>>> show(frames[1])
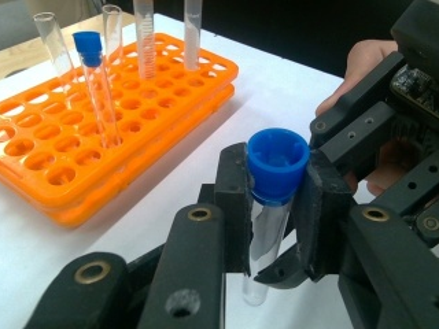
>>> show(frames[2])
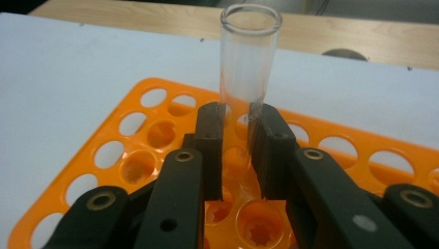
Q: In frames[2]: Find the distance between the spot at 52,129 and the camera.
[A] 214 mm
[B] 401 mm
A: A
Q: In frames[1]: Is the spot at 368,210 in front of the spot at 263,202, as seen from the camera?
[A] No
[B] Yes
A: B
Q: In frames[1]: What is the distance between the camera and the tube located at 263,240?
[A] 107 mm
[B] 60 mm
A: A
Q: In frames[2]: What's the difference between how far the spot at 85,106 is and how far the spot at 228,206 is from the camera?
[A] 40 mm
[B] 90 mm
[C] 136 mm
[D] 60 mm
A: C
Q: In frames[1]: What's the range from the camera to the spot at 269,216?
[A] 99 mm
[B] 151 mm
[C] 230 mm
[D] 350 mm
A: A
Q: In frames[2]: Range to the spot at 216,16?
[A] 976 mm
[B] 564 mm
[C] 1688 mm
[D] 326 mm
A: D
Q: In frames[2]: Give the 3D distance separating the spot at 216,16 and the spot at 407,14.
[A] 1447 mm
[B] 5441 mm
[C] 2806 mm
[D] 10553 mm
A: A
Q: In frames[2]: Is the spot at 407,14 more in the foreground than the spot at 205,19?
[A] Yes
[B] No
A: B
